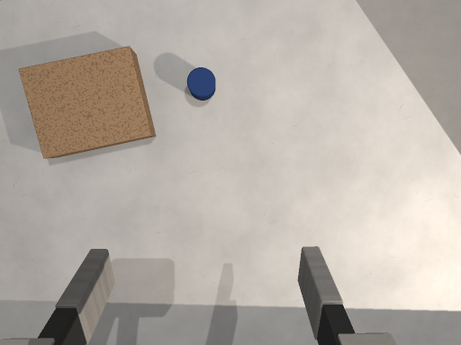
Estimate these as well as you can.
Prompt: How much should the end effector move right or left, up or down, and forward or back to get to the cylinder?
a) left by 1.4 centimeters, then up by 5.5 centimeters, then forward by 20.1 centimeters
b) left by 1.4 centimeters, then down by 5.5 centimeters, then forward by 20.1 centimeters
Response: a)

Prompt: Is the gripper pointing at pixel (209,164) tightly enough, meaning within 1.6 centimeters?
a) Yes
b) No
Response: b)

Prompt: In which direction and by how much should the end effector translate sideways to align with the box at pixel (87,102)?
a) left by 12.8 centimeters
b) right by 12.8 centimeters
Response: a)

